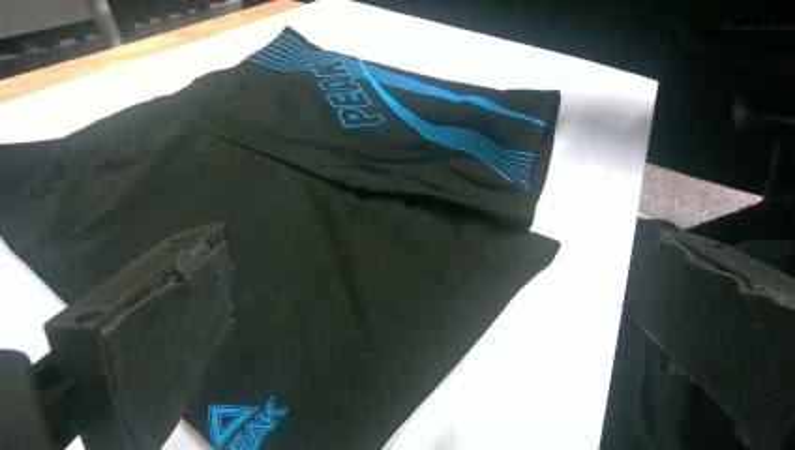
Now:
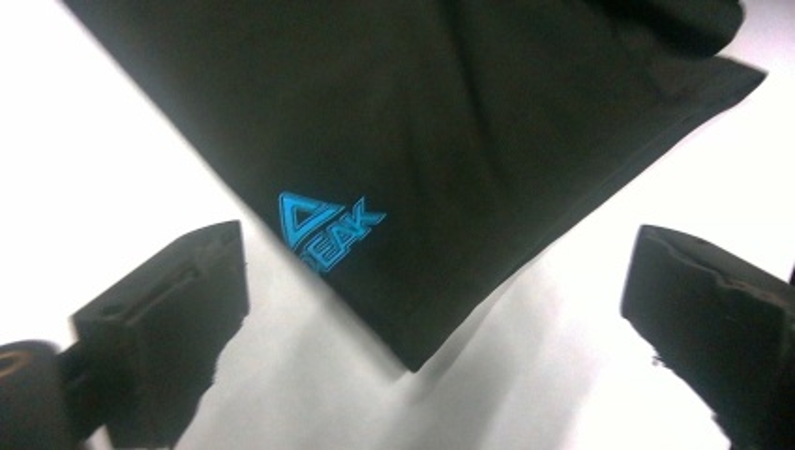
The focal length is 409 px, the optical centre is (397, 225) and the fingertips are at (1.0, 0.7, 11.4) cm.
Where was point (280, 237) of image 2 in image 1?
[209, 441]
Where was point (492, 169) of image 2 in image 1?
[369, 354]
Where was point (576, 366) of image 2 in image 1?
out of view
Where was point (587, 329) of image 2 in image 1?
out of view
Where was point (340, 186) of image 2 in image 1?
[254, 391]
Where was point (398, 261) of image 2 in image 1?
[300, 444]
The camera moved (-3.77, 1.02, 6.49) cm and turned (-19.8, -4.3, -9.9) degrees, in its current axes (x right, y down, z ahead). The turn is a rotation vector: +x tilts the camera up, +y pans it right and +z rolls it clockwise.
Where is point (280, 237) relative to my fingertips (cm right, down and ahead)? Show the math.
Match in image 1: (209, 441)
Lens distortion: small
Without the rotation = (209, 441) rotated by (19.8, 4.3, 9.9) degrees = (242, 252)
Parallax in x = 242 − 280 = -38 px
Pixels from centre = 242 − 397 = -155 px
Depth = (focal length × move right − pixels from centre × move ahead) ÷ parallax = (409 × (-3.77) − (-155) × 6.49) ÷ (-38) = (-1541.93 − (-1005.95)) ÷ (-38) = -535.98 ÷ (-38) = 14.1 cm
Right of the camera = (x − centre x) × depth ÷ focal length = (280 − 397) × 14.1 ÷ 409 = -4.0 cm
Down from the camera = (y − centre y) × depth ÷ focal length = (237 − 225) × 14.1 ÷ 409 = 0.4 cm
Offset = (right, down, depth) − fingertips = (-4.0, 0.4, 14.1) − (1.0, 0.7, 11.4) = (-5.0, -0.3, 2.7) cm
Is that point where the fingertips would close? no
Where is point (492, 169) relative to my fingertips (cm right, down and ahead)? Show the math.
Match in image 1: (369, 354)
Lens distortion: small
Without the rotation = (369, 354) rotated by (19.8, 4.3, 9.9) degrees = (392, 205)
Parallax in x = 392 − 492 = -100 px
Pixels from centre = 392 − 397 = -5 px
Depth = (focal length × move right − pixels from centre × move ahead) ÷ parallax = (409 × (-3.77) − (-5) × 6.49) ÷ (-100) = (-1541.93 − (-32.45)) ÷ (-100) = -1509.48 ÷ (-100) = 15.1 cm
Right of the camera = (x − centre x) × depth ÷ focal length = (492 − 397) × 15.1 ÷ 409 = 3.5 cm
Down from the camera = (y − centre y) × depth ÷ focal length = (169 − 225) × 15.1 ÷ 409 = -2.1 cm
Offset = (right, down, depth) − fingertips = (3.5, -2.1, 15.1) − (1.0, 0.7, 11.4) = (2.5, -2.8, 3.7) cm
Is that point where the fingertips would close? no
